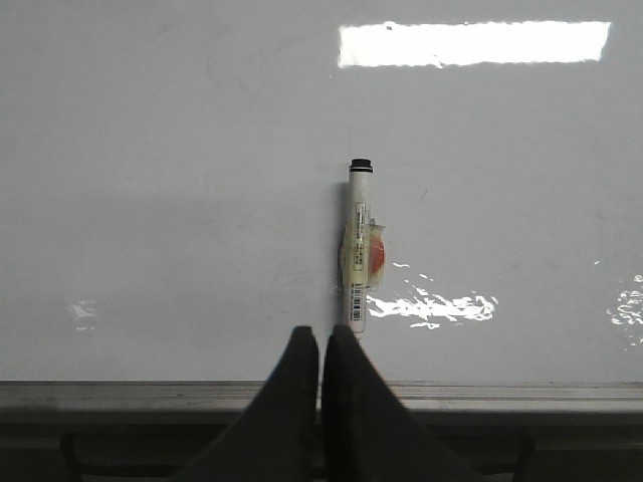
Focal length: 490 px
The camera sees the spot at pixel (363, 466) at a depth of 6 cm.
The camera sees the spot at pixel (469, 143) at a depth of 35 cm.
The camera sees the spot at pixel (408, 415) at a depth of 8 cm.
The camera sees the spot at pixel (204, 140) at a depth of 34 cm.
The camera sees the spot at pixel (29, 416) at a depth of 32 cm.
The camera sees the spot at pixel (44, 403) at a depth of 32 cm.
